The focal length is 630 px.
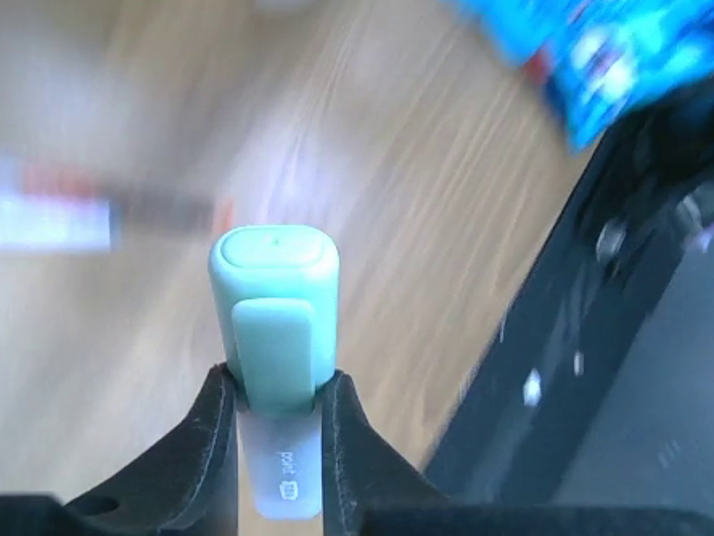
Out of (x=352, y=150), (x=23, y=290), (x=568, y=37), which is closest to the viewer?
(x=23, y=290)

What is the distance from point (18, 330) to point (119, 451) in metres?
0.09

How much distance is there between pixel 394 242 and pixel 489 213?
80mm

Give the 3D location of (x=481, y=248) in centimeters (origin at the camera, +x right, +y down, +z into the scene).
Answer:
(8.8, -1.3, 45.6)

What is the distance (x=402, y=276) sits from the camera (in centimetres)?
42.8

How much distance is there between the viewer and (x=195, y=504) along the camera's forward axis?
0.07m

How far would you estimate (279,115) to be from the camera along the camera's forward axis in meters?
0.38

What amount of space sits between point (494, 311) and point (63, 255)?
11.52 inches

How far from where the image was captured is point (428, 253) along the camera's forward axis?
1.430ft

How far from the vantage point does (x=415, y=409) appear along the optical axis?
17.18 inches

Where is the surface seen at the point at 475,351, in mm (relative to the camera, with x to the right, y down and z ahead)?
(84, 61, 457)

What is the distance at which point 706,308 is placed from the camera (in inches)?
22.22

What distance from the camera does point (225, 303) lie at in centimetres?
11.6

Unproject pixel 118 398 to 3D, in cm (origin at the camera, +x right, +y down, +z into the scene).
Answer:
(-13.6, 7.4, 34.7)

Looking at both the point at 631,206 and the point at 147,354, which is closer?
the point at 147,354

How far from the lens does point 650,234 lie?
523 mm

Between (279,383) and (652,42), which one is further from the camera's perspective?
(652,42)

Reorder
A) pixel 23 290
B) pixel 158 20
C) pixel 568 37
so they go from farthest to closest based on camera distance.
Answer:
1. pixel 568 37
2. pixel 158 20
3. pixel 23 290

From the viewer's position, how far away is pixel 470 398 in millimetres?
457

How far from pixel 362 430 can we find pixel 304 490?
59mm

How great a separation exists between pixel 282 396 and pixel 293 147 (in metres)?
0.28

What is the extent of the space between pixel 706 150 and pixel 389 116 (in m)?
0.21
